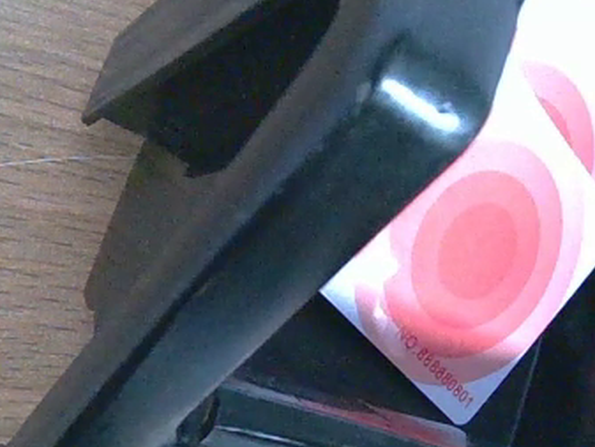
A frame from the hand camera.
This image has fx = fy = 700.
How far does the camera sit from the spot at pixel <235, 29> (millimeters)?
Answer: 75 mm
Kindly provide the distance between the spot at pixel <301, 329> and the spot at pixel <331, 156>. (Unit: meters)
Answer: 0.078 m
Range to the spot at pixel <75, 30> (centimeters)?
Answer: 10.7 cm
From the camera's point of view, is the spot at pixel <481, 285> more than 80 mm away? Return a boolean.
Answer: True
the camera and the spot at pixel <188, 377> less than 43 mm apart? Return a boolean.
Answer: False
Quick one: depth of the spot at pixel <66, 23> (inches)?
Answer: 4.2 in
